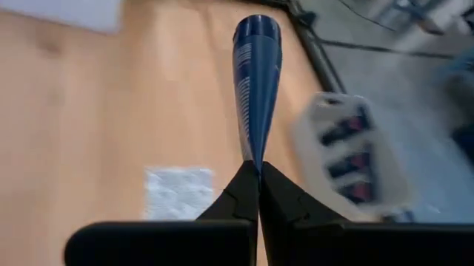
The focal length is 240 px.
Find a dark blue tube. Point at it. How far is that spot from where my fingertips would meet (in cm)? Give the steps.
Where the fingertips would meet: at (259, 172), depth ≈ 10.9 cm
Dark blue tube: at (257, 35), depth ≈ 13.4 cm
Ahead = object depth − fingertip depth = 13.4 − 10.9 = 2.5 cm
Right of the fingertips ≈ 0.1 cm
Down from the fingertips ≈ -7.2 cm
Straight-line distance = √(ahead² + right² + down²) = √(2.5² + 0.1² + (-7.2)²) = 7.6 cm
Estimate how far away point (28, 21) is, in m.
0.362
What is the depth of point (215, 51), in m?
0.473
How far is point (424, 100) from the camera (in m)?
2.383
